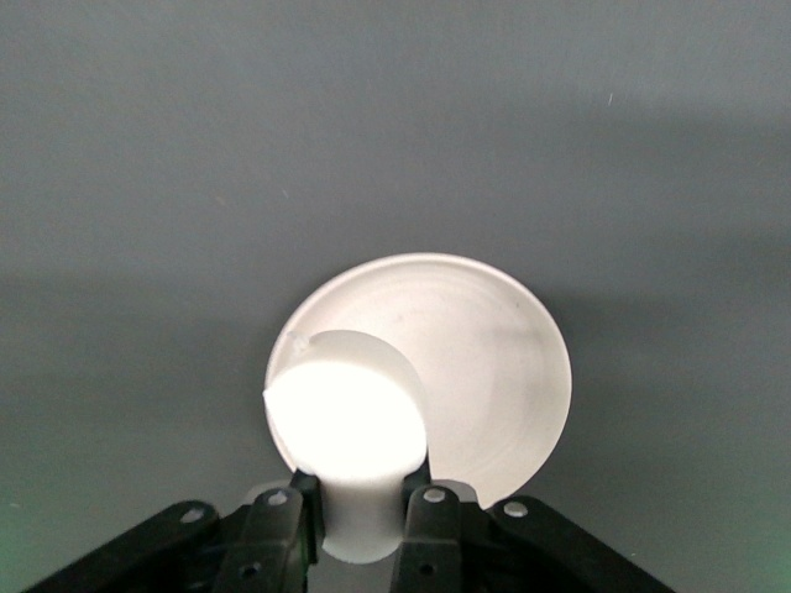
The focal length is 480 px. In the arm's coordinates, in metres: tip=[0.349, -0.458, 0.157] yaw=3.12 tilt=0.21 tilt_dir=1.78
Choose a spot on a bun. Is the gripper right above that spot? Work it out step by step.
Bun: pixel (350, 426)
Where the gripper would land: (369, 482)
Offset right in the picture ~ -0.003 m
Offset up in the picture ~ 0.040 m
Picture right, in the arm's axes = (cos(yaw), sin(yaw)) = (cos(3.12), sin(3.12)) = (-1.000, 0.022)
Picture up, in the arm's axes = (-sin(yaw), cos(yaw)) = (-0.022, -1.000)
Move = offset right * picture right + offset up * picture up = -0.003 * (-1.000, 0.022) + 0.040 * (-0.022, -1.000) = (0.002, -0.040) m
Target = tip + move = (0.349, -0.458) + (0.002, -0.040) = (0.351, -0.498) m
Length of the move = sqrt(0.002**2 + (-0.040)**2) = 0.040 m
Lined up (within 0.02 m)? 0.040 >= 0.02, so no
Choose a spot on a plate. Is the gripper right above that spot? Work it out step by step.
Plate: pixel (494, 358)
Where the gripper would land: (369, 482)
Offset right in the picture ~ 0.084 m
Offset up in the picture ~ -0.027 m, ignoring height (the point only appears above the landing spot because of the viewpoint)
Picture right, in the arm's axes = (cos(yaw), sin(yaw)) = (cos(3.12), sin(3.12)) = (-1.000, 0.022)
Picture up, in the arm's axes = (-sin(yaw), cos(yaw)) = (-0.022, -1.000)
Move = offset right * picture right + offset up * picture up = 0.084 * (-1.000, 0.022) + (-0.027) * (-0.022, -1.000) = (-0.083, 0.029) m
Target = tip + move = (0.349, -0.458) + (-0.083, 0.029) = (0.266, -0.429) m
Length of the move = sqrt((-0.083)**2 + 0.029**2) = 0.088 m
Lined up (within 0.02 m)? 0.088 >= 0.02, so no
